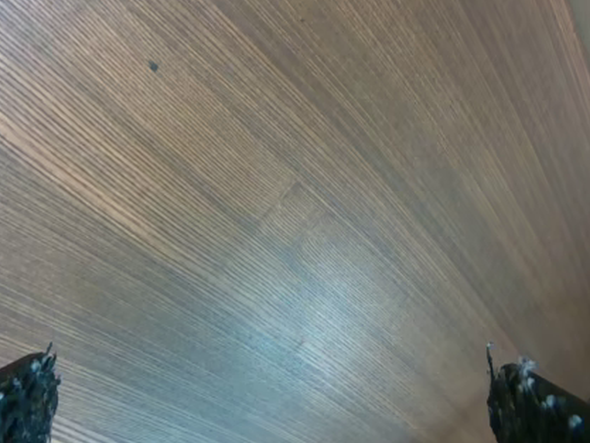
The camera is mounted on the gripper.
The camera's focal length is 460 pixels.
### Depth to the spot at (x=38, y=203), please. Give it in mm.
The spot at (x=38, y=203) sits about 250 mm away.

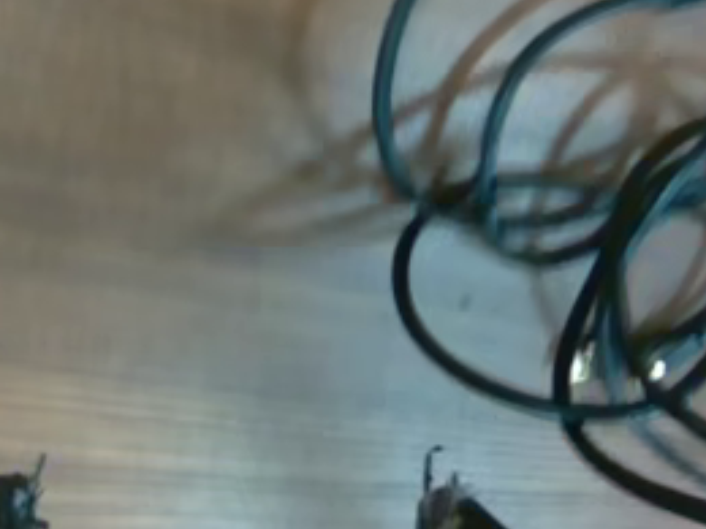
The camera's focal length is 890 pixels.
### Depth to the spot at (x=490, y=446), please. Give it in mm.
The spot at (x=490, y=446) sits about 372 mm away.

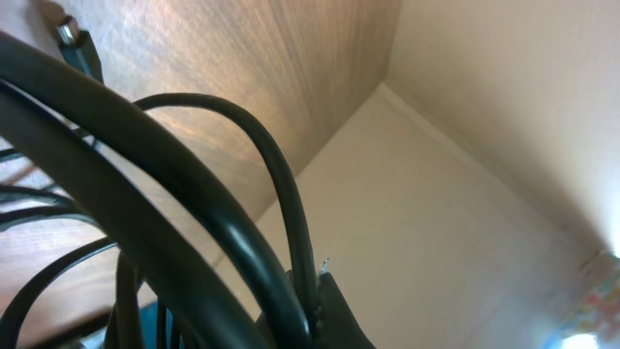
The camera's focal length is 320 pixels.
### Depth to the spot at (x=486, y=301), please. Give it in mm.
The spot at (x=486, y=301) sits about 857 mm away.

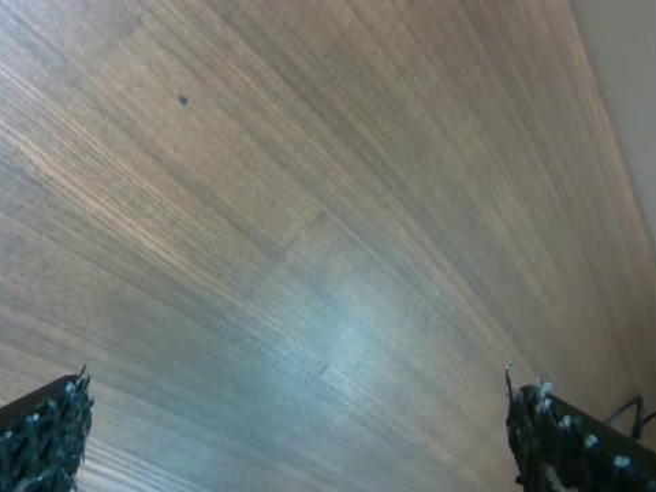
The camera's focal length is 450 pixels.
### Depth to the spot at (x=242, y=424), please. Give it in mm.
The spot at (x=242, y=424) sits about 347 mm away.

